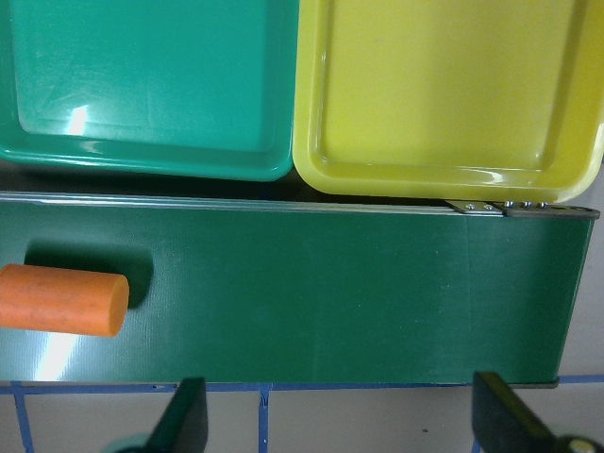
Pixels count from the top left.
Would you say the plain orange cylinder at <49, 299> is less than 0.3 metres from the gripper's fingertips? Yes.
